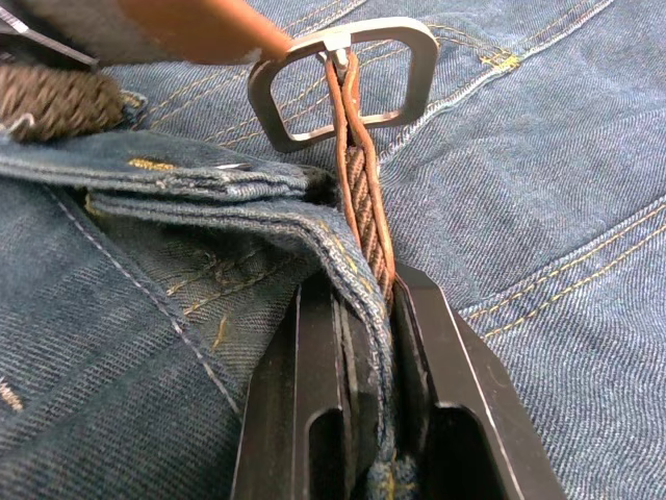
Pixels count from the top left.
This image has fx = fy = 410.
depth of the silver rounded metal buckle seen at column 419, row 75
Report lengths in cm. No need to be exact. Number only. 11
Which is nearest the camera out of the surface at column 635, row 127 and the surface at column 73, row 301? surface at column 73, row 301
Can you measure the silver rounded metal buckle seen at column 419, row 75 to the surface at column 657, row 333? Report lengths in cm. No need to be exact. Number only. 9
